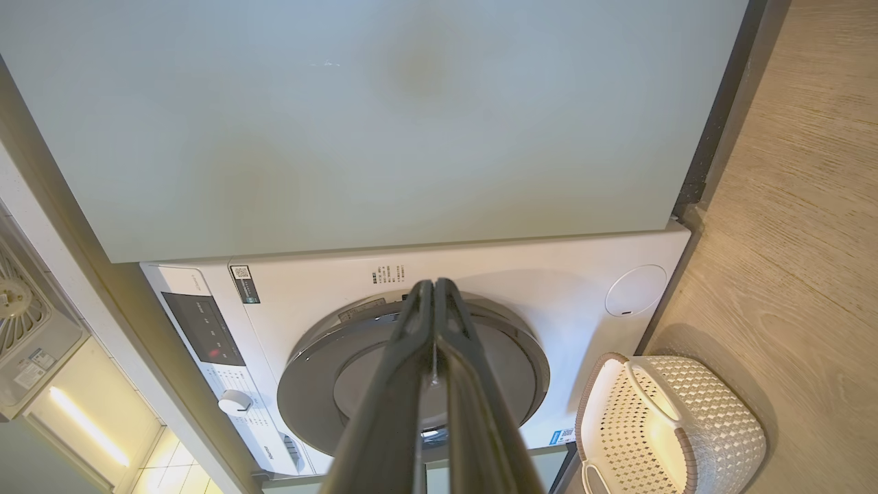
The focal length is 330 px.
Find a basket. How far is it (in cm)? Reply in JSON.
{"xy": [669, 393], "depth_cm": 44.6}
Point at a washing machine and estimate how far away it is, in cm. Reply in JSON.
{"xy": [282, 318], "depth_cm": 48.2}
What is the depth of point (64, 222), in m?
0.360
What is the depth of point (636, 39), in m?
0.357
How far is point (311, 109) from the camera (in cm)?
35.0
